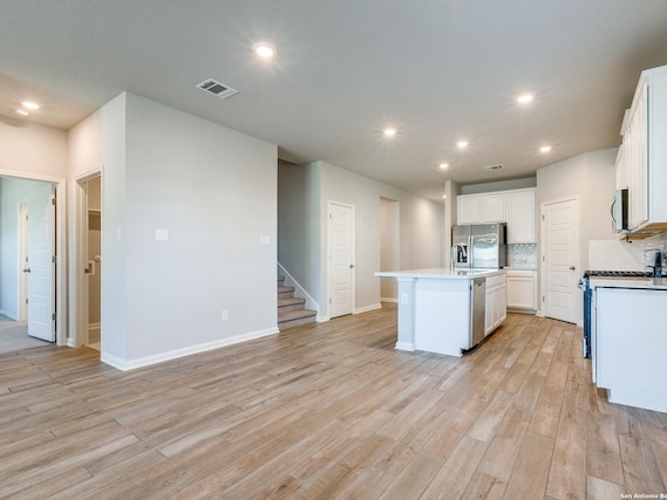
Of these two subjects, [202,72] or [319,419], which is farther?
[202,72]

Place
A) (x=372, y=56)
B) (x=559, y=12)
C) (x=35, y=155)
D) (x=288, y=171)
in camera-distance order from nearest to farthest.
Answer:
1. (x=559, y=12)
2. (x=372, y=56)
3. (x=35, y=155)
4. (x=288, y=171)

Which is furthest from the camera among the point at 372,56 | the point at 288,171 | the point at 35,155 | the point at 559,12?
the point at 288,171

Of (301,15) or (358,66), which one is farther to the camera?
(358,66)

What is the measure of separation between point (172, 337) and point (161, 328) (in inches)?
7.0

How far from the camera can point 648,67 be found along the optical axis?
9.24 ft

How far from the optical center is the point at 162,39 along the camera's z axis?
2.60 metres

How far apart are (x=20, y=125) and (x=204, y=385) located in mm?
3767

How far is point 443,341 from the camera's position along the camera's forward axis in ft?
12.6

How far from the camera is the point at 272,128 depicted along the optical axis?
436 cm

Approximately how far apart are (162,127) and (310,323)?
3.46 m

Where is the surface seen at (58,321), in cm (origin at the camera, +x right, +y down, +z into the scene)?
(-346, 90, 448)

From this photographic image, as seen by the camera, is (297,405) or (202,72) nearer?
(297,405)

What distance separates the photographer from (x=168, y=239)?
12.4 feet

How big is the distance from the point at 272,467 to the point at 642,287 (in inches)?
107

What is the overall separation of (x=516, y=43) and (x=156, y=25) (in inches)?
103

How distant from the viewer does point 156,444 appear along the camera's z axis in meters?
2.07

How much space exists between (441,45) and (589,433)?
112 inches

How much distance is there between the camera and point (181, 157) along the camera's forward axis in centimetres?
390

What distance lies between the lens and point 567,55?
2.69m

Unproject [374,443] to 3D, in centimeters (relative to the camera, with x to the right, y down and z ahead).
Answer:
(24, 114, 202)

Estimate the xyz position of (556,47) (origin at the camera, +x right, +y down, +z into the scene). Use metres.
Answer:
(1.70, -1.55, 2.58)

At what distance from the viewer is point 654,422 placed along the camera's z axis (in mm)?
2196
